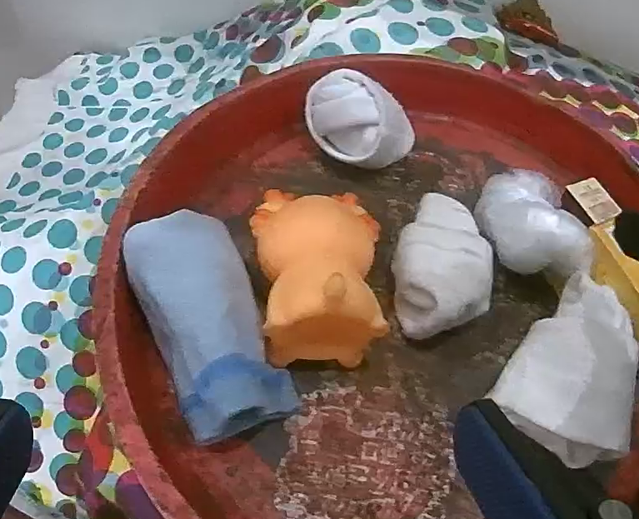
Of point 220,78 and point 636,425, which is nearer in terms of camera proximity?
point 636,425

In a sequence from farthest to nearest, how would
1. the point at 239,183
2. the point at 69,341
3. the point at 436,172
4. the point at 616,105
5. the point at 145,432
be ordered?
the point at 616,105
the point at 69,341
the point at 436,172
the point at 239,183
the point at 145,432

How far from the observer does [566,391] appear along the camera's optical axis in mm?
190

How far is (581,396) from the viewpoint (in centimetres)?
18.5

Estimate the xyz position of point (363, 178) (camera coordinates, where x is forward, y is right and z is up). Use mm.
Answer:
(299, 26, 47)

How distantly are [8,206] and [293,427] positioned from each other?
1.291 ft

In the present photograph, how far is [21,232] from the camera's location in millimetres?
372

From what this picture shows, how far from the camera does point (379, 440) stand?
209 mm

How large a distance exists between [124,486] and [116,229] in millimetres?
111

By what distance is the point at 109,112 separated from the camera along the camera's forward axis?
1.747 ft

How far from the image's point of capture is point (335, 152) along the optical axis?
11.33 inches

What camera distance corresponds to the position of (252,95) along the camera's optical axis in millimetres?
284

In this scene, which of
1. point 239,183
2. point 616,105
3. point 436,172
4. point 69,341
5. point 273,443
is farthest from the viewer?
point 616,105

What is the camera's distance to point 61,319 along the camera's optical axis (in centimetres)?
35.0

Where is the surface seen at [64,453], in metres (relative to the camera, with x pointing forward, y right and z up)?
(0.321, -0.181, -0.143)

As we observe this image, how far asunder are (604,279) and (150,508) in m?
0.229

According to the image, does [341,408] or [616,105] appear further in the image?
[616,105]

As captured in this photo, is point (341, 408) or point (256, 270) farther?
point (256, 270)

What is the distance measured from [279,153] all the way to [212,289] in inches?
5.51

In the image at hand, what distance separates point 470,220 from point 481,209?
0.73 inches

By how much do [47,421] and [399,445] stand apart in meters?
0.268

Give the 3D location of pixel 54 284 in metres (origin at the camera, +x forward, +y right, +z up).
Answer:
(0.352, -0.199, -0.019)

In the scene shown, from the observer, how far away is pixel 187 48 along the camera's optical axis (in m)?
0.553
